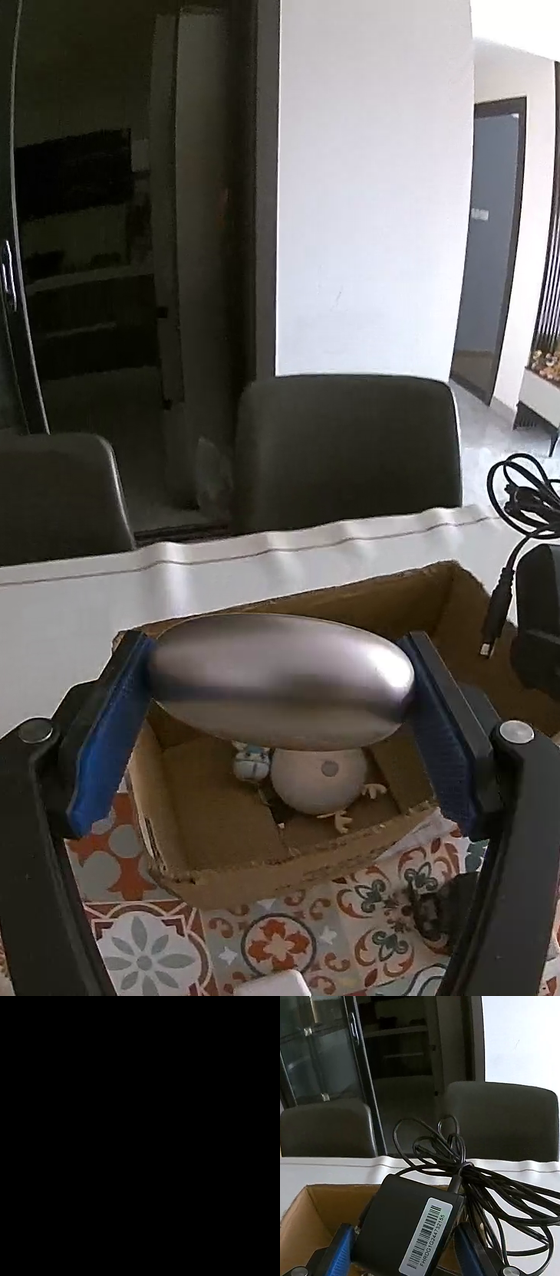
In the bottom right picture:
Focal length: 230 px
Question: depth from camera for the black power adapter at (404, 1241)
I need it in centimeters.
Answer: Roughly 9.7 centimeters

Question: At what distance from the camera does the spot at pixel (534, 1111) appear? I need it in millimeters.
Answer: Roughly 642 millimeters

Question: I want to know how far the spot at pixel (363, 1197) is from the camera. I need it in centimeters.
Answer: Roughly 28.2 centimeters

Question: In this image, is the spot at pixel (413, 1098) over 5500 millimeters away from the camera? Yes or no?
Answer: No

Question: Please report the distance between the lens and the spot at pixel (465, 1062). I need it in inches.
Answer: Roughly 57.1 inches

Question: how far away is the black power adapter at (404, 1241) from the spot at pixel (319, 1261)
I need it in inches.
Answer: Roughly 1.5 inches

